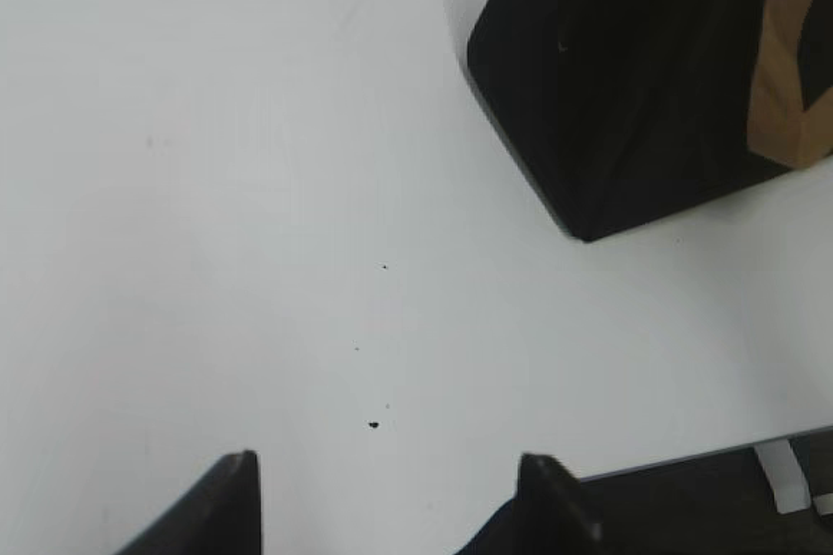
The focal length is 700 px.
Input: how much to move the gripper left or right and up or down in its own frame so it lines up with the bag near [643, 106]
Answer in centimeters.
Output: To center the bag near [643, 106] on the tool axis, the gripper moves 12 cm to the right and 5 cm up.
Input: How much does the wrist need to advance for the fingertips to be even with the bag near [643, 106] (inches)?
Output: The remaining forward travel before the fingers are even with the bag near [643, 106] is 9 in.
